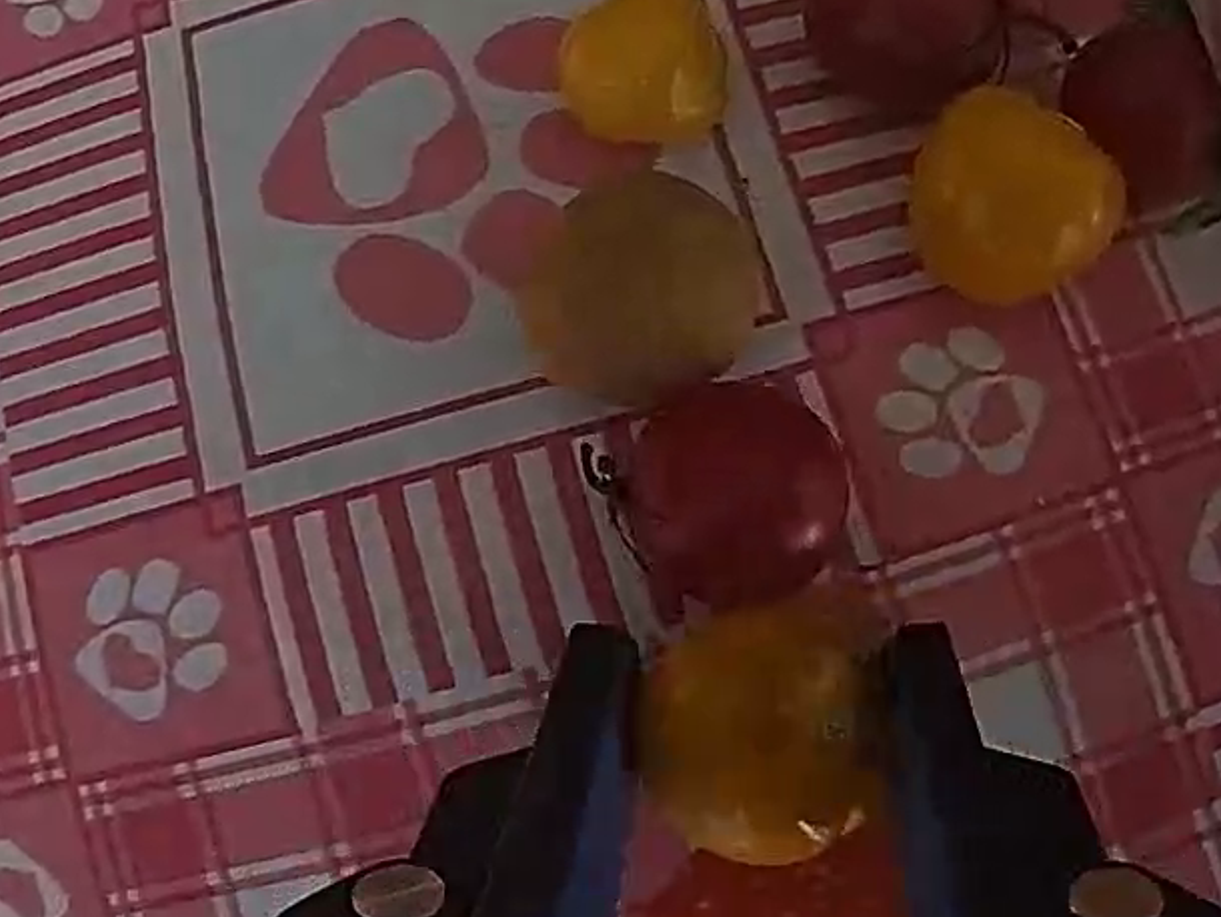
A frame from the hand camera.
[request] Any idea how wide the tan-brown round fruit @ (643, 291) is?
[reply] Somewhere near 0.022 m.
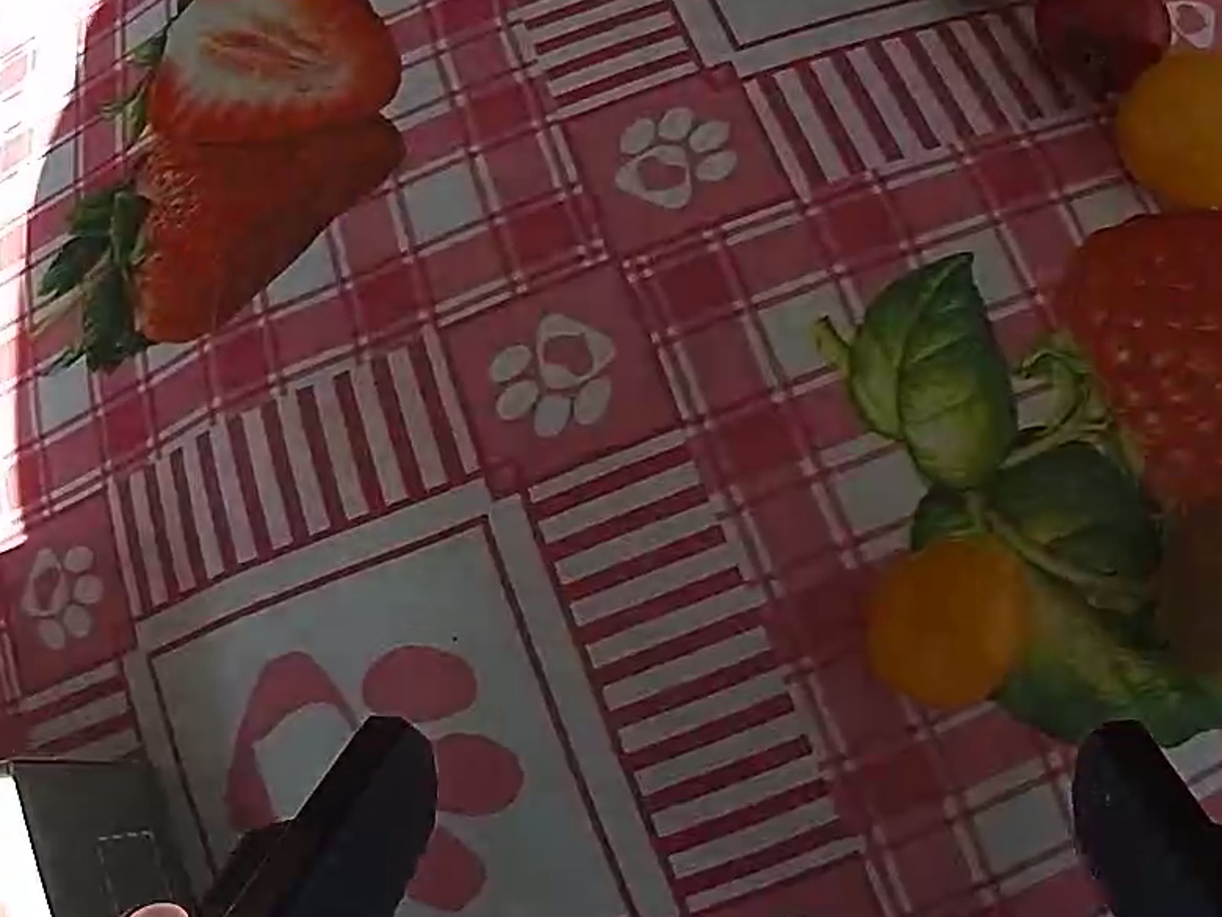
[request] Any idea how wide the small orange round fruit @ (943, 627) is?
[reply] Somewhere near 0.020 m.
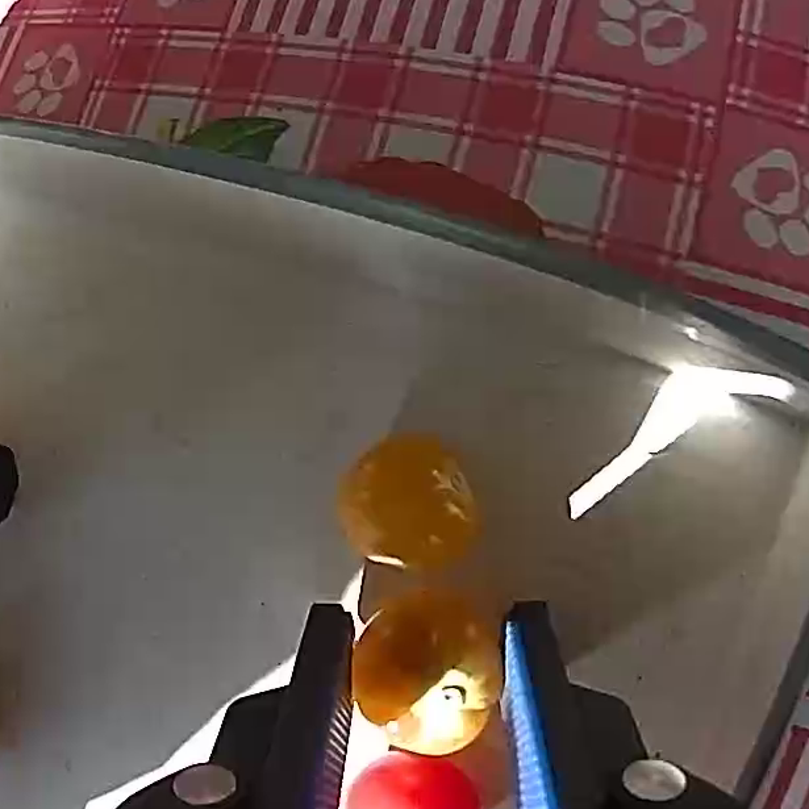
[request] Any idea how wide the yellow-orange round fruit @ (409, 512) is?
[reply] Somewhere near 0.020 m.
